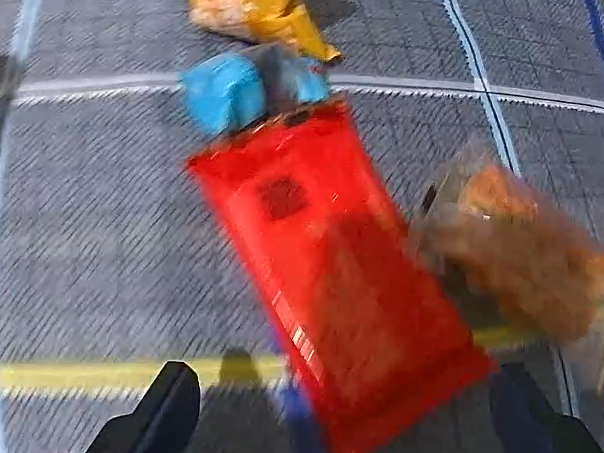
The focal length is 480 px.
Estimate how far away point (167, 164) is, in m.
0.160
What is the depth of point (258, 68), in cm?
15.3
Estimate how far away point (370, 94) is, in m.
0.191
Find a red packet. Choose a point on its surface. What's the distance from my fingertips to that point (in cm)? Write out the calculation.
Where the fingertips would meet: at (346, 369), depth: about 13.1 cm
Red packet: at (378, 348), depth: about 14.5 cm
Forward = object depth - fingertip depth = 14.5 - 13.1 = 1.4 cm
Right of the fingertips: about 1.0 cm
Down from the fingertips: about -0.3 cm
Straight-line distance = sqrt(forward^2 + right^2 + down^2) = sqrt(1.4^2 + 1.0^2 + (-0.3)^2) = 1.7 cm
